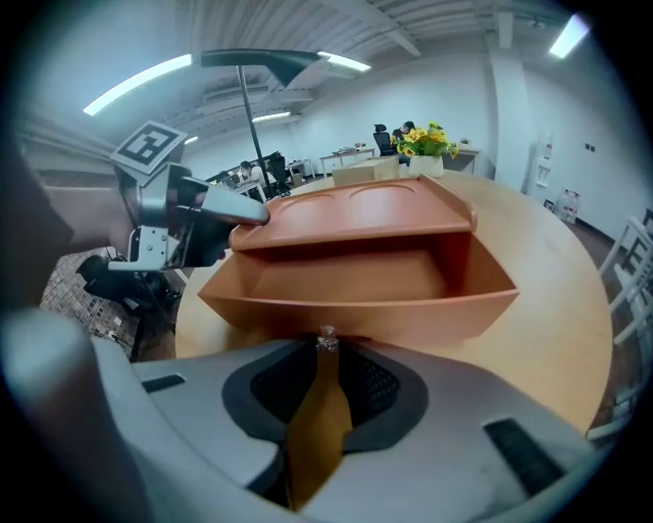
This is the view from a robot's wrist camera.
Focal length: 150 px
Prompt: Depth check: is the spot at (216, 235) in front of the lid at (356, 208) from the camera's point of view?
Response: No

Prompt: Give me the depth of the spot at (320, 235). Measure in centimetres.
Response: 11.8 cm

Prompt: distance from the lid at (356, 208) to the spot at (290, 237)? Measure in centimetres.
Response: 6.7 cm

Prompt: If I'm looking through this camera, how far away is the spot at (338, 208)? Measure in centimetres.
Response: 15.0 cm

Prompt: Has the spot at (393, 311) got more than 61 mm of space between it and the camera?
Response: Yes

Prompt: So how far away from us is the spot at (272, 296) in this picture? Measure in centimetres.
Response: 17.1 cm

